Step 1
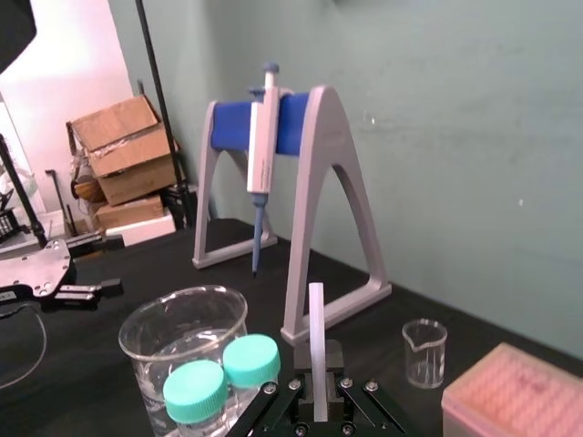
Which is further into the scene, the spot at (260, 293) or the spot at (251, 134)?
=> spot at (260, 293)
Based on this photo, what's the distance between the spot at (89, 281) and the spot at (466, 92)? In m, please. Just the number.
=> 0.740
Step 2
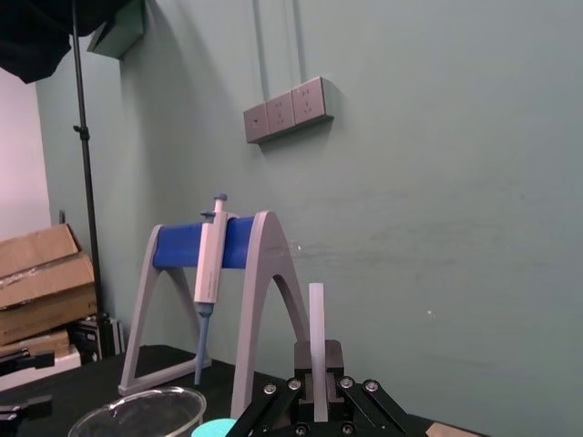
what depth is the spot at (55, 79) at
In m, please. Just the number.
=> 2.136
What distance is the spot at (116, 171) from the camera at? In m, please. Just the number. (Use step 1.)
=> 1.709
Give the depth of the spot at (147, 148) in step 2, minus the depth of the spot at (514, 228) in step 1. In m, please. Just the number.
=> 0.785
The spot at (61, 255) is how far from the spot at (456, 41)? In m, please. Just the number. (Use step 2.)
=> 1.782
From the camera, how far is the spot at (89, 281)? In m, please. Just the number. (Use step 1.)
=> 0.638
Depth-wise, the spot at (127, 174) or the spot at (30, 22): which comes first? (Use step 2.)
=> spot at (30, 22)
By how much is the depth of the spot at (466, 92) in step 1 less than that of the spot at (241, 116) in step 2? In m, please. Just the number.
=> 0.406
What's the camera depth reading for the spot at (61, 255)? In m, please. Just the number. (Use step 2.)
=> 1.660
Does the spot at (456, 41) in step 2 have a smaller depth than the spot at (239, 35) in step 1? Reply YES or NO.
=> YES.
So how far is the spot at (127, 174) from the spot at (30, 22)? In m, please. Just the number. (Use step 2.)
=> 0.611
